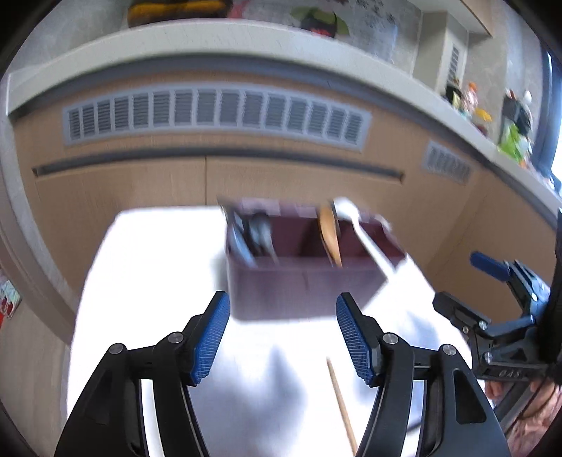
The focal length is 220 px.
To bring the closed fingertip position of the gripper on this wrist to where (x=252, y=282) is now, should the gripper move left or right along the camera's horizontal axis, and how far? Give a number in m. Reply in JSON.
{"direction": "left", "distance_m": 0.025}

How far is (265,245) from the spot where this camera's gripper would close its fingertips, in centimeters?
9.2

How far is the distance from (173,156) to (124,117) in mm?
122

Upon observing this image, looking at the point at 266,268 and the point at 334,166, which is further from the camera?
the point at 334,166

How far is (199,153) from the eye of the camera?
1.106ft

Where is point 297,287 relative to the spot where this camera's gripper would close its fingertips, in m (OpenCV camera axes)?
(0.015, 0.010, 0.063)

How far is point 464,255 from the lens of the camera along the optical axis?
24.06 inches

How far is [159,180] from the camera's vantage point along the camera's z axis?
338mm

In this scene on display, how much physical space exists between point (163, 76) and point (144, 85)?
36 mm

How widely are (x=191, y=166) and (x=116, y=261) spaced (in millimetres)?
202

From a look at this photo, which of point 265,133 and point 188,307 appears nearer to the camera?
point 188,307

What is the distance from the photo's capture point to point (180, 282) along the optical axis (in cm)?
25.4

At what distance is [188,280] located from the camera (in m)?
0.260

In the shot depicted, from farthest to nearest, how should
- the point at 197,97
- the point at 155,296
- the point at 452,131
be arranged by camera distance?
the point at 452,131 → the point at 197,97 → the point at 155,296

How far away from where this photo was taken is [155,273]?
25.4 centimetres

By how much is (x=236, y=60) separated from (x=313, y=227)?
0.279 metres

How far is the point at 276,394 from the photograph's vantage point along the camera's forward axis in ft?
0.568

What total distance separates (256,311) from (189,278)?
0.357ft

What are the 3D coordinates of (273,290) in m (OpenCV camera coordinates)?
(-0.008, 0.047, 0.192)

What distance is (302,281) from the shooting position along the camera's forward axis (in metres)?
0.189

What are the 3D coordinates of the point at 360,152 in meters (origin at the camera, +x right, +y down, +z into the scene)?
(0.159, -0.172, 0.391)

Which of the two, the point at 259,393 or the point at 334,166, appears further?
the point at 334,166

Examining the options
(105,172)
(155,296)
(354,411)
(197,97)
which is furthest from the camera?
(105,172)

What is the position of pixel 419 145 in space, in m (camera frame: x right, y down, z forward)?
(0.326, -0.219, 0.401)

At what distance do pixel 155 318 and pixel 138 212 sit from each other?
9.06 inches

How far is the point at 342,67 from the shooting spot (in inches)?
10.06

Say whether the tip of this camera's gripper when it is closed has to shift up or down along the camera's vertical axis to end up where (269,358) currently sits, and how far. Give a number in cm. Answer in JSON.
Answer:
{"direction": "down", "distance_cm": 9.3}
